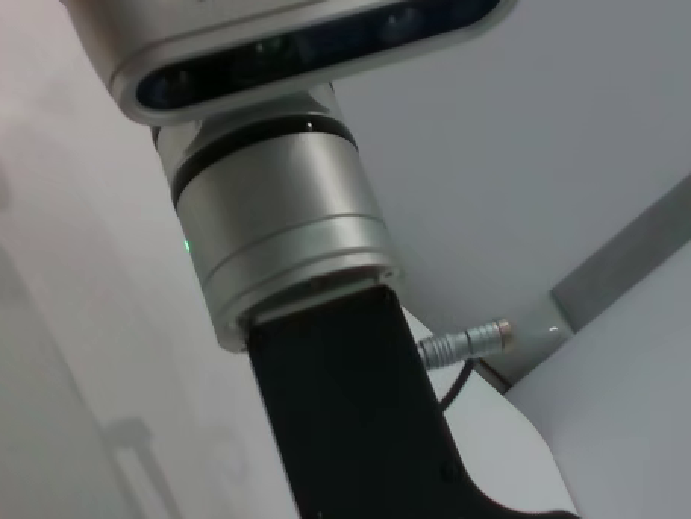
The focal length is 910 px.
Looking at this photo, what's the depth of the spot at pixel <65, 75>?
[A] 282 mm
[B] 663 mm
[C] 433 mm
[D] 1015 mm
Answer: [C]
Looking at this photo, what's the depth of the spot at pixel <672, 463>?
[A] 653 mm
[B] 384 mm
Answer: [A]
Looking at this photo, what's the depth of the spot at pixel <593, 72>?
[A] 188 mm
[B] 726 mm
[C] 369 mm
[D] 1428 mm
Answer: [B]
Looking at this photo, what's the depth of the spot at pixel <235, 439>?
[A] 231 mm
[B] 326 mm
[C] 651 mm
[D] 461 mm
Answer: [B]
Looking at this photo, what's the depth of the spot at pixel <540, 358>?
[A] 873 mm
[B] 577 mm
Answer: [A]
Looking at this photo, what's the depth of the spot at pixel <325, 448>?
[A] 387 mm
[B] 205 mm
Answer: [B]
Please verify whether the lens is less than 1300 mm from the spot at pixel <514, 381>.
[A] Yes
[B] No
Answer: [A]
